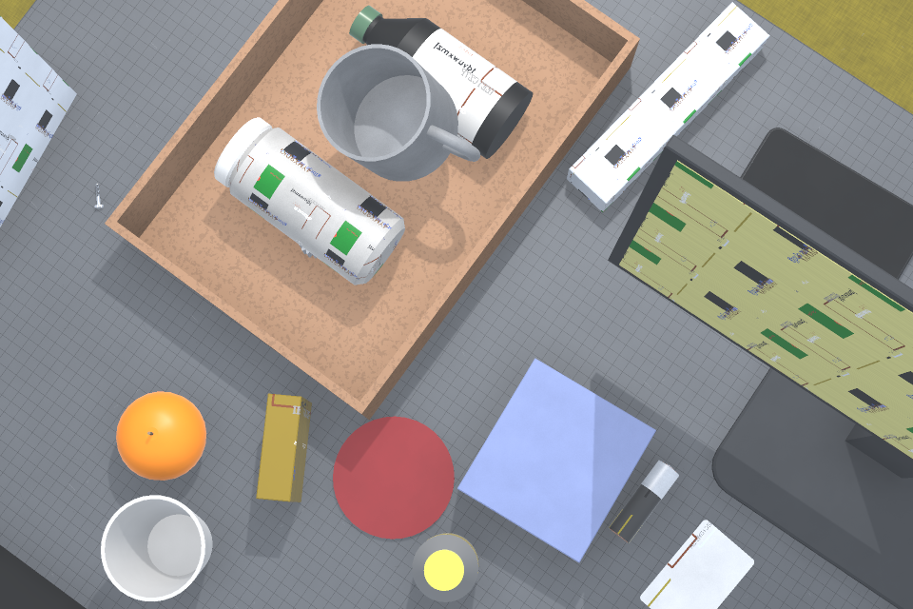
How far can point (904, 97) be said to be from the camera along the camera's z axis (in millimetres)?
2120

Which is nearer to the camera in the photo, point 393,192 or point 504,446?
point 504,446

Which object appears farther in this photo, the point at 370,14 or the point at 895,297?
the point at 370,14

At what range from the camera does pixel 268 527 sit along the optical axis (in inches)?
45.84

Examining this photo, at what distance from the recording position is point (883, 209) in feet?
3.89

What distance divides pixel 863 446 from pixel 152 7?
714mm

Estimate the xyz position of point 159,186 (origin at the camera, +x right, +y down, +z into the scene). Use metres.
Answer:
(-0.247, -0.098, 1.161)

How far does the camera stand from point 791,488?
1.15 metres

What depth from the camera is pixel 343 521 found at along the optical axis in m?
1.16

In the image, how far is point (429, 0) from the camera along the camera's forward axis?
122.5 centimetres

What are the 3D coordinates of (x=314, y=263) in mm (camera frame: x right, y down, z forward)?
(-121, -35, 1193)

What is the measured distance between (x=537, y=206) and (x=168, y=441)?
0.37 metres

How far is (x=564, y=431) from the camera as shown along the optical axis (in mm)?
1113

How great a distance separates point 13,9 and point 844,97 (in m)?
1.43

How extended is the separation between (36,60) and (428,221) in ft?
1.13

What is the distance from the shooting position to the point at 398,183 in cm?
120.2

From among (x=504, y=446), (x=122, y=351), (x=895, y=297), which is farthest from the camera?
(x=122, y=351)
